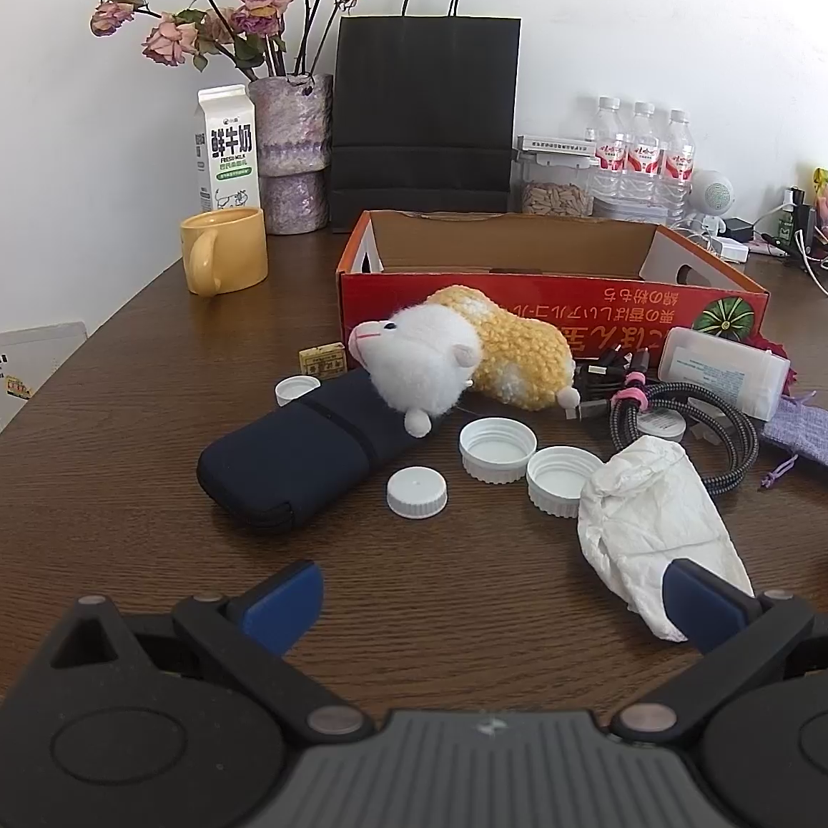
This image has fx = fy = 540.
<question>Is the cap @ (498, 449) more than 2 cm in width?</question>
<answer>yes</answer>
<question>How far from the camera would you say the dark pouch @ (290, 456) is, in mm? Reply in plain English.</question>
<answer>The estimated depth of the dark pouch @ (290, 456) from the camera is 244 mm.</answer>
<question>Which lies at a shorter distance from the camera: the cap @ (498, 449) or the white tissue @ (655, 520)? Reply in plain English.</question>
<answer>When the cap @ (498, 449) and the white tissue @ (655, 520) are compared by distance to the camera, the closer is the white tissue.</answer>
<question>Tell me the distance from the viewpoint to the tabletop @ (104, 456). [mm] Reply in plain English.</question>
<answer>The tabletop @ (104, 456) sits 271 mm from the camera.</answer>
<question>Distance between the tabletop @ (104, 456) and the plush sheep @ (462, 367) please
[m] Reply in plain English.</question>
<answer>As the crow flies, the tabletop @ (104, 456) to the plush sheep @ (462, 367) is 0.234 m.</answer>
